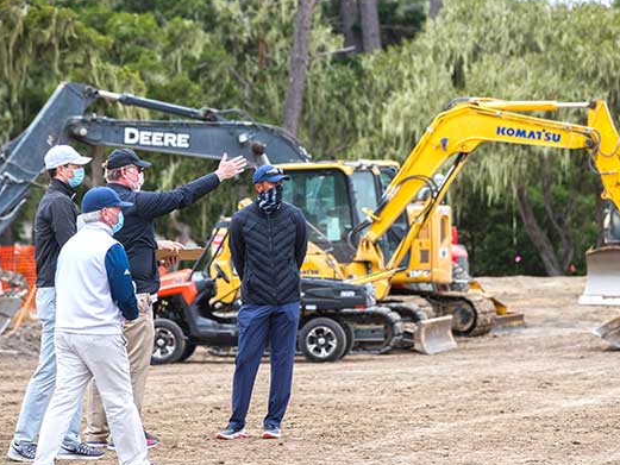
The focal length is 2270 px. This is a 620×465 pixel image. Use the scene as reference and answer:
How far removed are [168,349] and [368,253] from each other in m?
3.05

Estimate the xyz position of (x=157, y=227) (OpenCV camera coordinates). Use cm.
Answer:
(-377, -12, 5605)

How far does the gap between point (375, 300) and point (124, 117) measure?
17.7 metres

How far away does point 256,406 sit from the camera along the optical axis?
64.5ft

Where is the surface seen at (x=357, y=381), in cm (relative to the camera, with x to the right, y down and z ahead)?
(48, 152, 2309)

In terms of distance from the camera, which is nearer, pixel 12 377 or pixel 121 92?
pixel 12 377

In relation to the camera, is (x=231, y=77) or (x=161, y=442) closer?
(x=161, y=442)

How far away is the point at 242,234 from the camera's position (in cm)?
1633

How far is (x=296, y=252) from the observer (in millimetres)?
16321

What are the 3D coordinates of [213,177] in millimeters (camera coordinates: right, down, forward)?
(-628, -357, 14766)

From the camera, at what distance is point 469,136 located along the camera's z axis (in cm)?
2948

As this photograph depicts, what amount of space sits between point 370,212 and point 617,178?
3221 mm

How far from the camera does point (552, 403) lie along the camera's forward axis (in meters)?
19.4

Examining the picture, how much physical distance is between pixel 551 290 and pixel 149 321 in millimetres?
36028

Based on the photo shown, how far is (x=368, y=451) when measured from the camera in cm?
1524

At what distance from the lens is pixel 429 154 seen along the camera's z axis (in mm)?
29658

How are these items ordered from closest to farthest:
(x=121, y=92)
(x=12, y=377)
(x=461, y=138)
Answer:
(x=12, y=377)
(x=461, y=138)
(x=121, y=92)

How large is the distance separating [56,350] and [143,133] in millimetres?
17741

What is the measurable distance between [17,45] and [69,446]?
3084cm

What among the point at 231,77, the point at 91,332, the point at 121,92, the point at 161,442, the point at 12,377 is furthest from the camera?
the point at 231,77

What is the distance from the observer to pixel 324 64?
5768 cm

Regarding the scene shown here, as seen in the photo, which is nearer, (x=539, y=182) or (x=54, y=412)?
(x=54, y=412)

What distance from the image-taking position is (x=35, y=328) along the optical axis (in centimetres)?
3453
